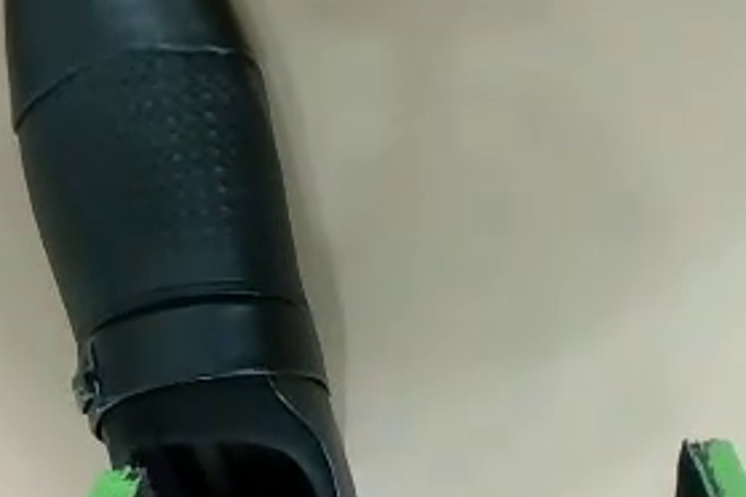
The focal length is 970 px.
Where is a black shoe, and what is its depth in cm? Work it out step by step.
Pixel: (140, 102)
Edge pixels: (57, 282), (289, 230)
Size in the image = sqrt((289 - 57)^2 + (282 - 230)^2) = 238 px
True size: about 7.5 cm
Distance = focal length * true size / size in the image = 970 * 7.5 / 238 = 30.6 cm
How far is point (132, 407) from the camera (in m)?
0.269
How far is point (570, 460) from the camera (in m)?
0.396
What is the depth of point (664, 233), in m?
0.360
